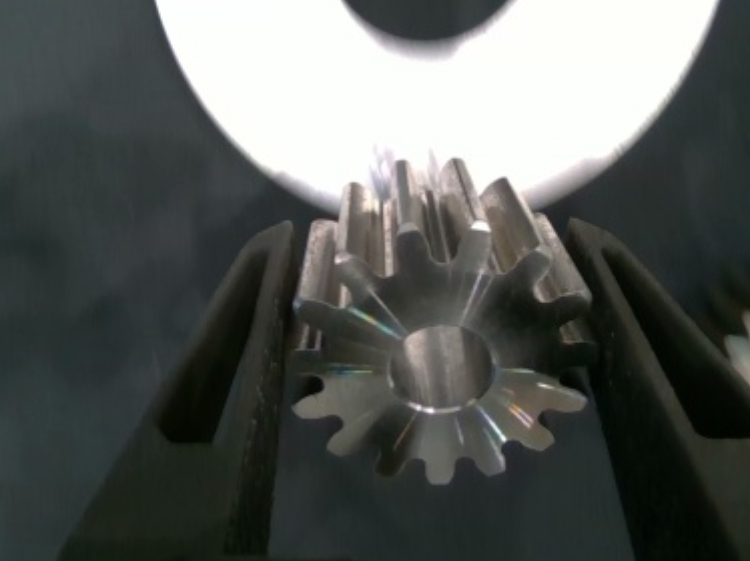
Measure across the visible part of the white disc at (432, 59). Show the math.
Actual size: about 13.1 cm
Endpoints: (177, 59), (692, 59)
Apparent size = 692 - 177 = 515 px
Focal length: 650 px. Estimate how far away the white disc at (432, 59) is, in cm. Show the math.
Depth = focal length * actual size / apparent size = 650 * 13.1 / 515 = 16.5 cm
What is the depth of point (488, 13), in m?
0.164
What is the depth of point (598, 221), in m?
0.185
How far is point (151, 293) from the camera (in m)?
0.198
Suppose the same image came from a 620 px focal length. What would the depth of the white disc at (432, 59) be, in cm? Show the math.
Depth = focal length * actual size / apparent size = 620 * 13.1 / 515 = 15.8 cm
